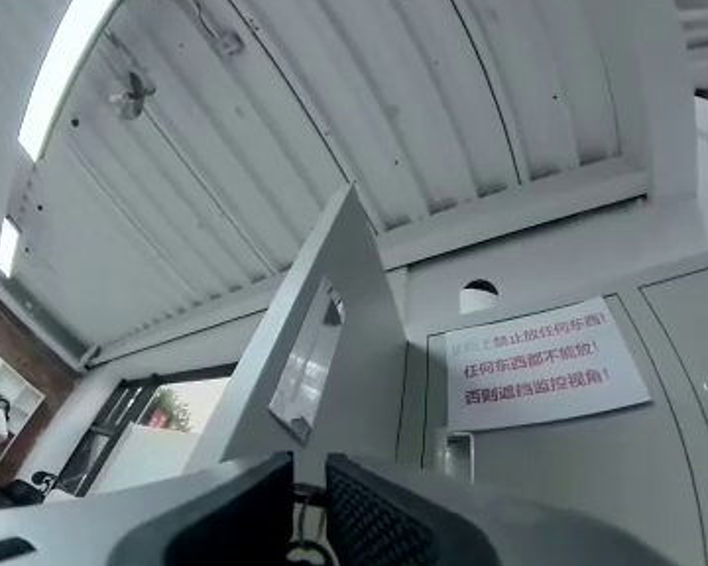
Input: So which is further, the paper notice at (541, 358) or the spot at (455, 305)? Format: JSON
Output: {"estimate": "spot at (455, 305)"}
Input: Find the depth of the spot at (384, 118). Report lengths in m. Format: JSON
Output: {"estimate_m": 1.235}
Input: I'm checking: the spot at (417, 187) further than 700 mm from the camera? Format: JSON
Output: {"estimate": true}
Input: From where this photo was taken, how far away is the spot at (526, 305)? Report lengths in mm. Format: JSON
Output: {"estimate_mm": 392}
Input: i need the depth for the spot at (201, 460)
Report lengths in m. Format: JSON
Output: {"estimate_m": 0.103}
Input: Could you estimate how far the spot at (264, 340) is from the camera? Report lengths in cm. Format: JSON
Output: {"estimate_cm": 14.7}
